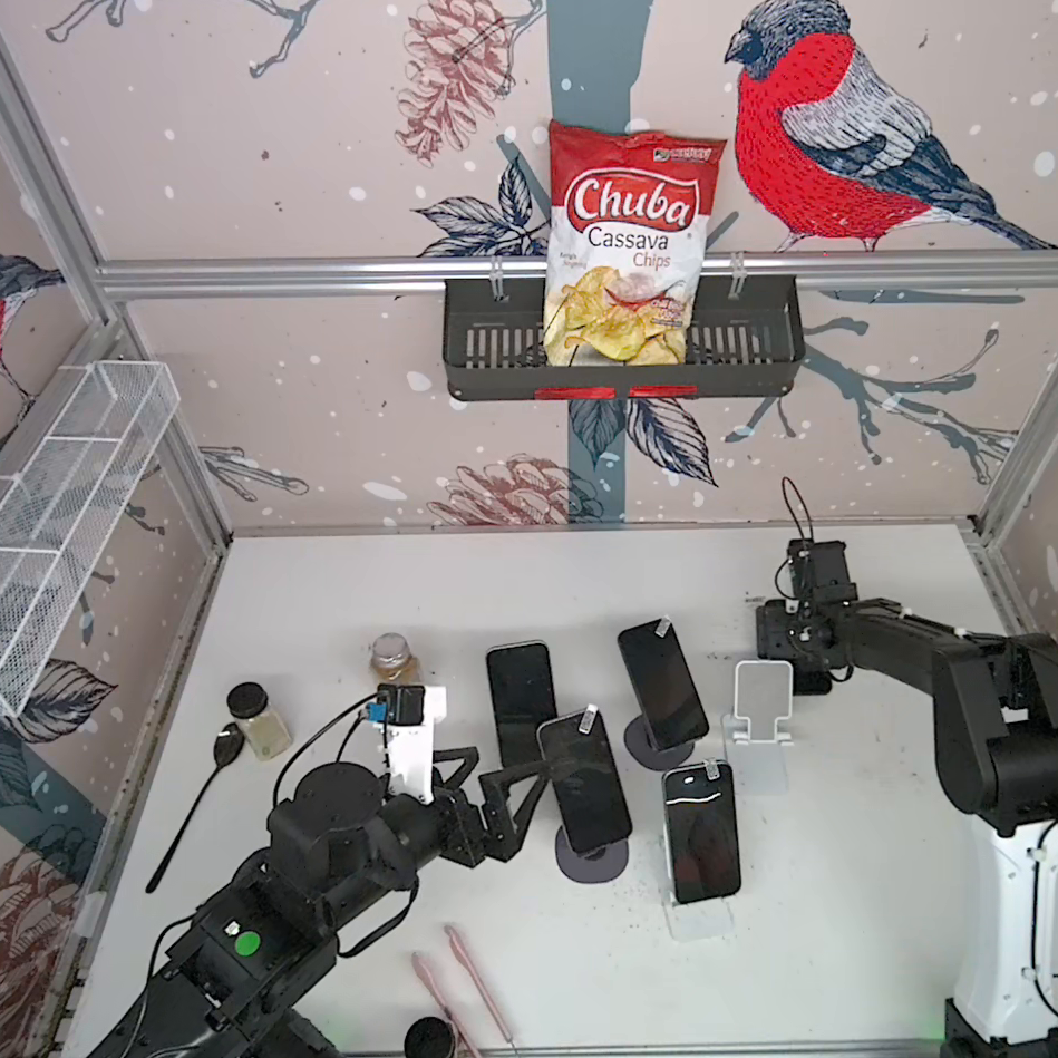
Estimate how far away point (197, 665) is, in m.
1.10
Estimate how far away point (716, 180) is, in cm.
85.7
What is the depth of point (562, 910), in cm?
87.8
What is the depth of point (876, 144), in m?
0.88
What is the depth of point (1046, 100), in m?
0.84
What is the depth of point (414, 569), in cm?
123.1
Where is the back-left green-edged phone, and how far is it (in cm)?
(523, 691), 89.7 cm
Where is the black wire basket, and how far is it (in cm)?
(746, 338), 95.9 cm
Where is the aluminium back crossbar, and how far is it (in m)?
(485, 273), 0.922 m
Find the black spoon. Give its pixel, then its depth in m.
(227, 744), 0.988 m
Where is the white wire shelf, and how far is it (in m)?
(30, 573), 0.769 m
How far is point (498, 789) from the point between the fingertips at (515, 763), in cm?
10.2
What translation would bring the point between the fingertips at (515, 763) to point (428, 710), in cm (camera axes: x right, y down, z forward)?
-6.4, -5.7, -7.6
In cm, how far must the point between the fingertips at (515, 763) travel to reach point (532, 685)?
19.0
